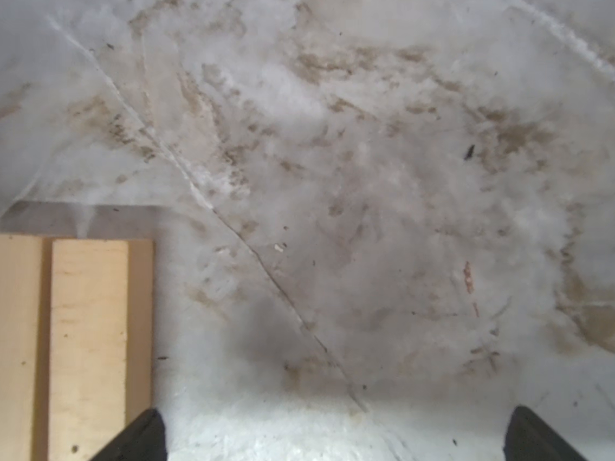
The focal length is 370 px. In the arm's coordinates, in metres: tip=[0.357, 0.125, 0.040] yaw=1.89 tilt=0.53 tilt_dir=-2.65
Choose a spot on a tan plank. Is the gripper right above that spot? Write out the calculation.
Tan plank: pixel (101, 271)
Where the gripper would land: (340, 388)
Gap right in the picture ≈ -0.072 m
Gap up in the picture ≈ 0.036 m
Picture right, in the arm's axes = (cos(yaw), sin(yaw)) = (cos(1.89), sin(1.89)) = (-0.314, 0.949)
Picture up, in the arm's axes = (-sin(yaw), cos(yaw)) = (-0.949, -0.314)
Move = gap right × picture right + gap up × picture up = -0.072 × (-0.314, 0.949) + 0.036 × (-0.949, -0.314) = (-0.012, -0.080) m
Target = tip + move = (0.357, 0.125) + (-0.012, -0.080) = (0.345, 0.045) m
Length of the move = √((-0.012)² + (-0.080)²) = 0.081 m
Lined up (within 0.02 m)? 0.081 ≥ 0.02, so no
